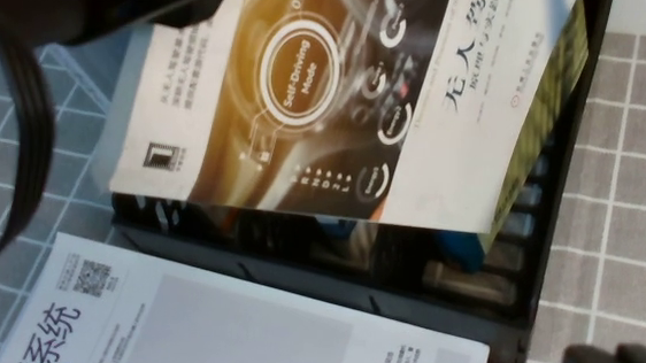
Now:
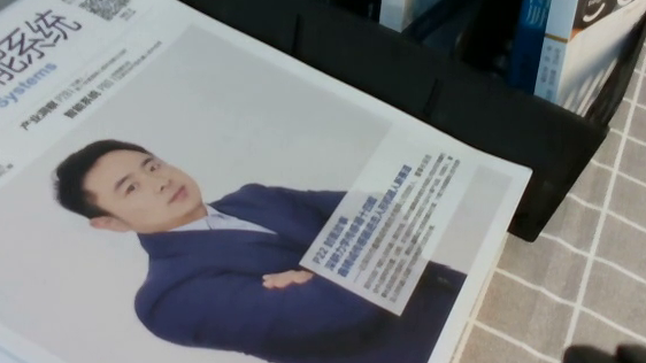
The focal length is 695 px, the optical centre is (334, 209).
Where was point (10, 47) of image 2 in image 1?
[33, 357]
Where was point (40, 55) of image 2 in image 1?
[56, 357]
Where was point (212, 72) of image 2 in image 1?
[190, 324]
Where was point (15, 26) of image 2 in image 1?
[31, 333]
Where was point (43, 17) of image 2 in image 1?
[49, 314]
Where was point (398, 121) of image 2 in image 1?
[357, 322]
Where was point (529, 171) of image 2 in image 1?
[485, 348]
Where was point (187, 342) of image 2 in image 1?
out of view
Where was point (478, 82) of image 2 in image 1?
[403, 301]
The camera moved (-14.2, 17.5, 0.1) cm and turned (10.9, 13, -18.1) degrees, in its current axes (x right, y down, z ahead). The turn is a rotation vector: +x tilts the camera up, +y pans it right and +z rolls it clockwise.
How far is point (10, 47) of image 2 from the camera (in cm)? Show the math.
In image 1: (33, 357)
Lens distortion: small
Corrected for the turn = (33, 357) rotated by (-10.9, -13, 18.1) degrees = (-263, 382)
Parallax in y = 382 - 47 = 335 px
Pixels from centre = 382 - 209 = 173 px
Depth = (focal length · move down - pixels from centre · move ahead) / parallax = (695 · 17.5 - 173 · 0.1) / 335 = (12162.5 - 17.3) / 335 = 12145.2 / 335 = 36.3 cm
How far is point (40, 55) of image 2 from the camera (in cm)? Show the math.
In image 1: (56, 357)
Lens distortion: small
Corrected for the turn = (56, 357) rotated by (-10.9, -13, 18.1) degrees = (-233, 390)
Parallax in y = 390 - 55 = 335 px
Pixels from centre = 390 - 209 = 181 px
Depth = (focal length · move down - pixels from centre · move ahead) / parallax = (695 · 17.5 - 181 · 0.1) / 335 = (12162.5 - 18.1) / 335 = 12144.4 / 335 = 36.3 cm
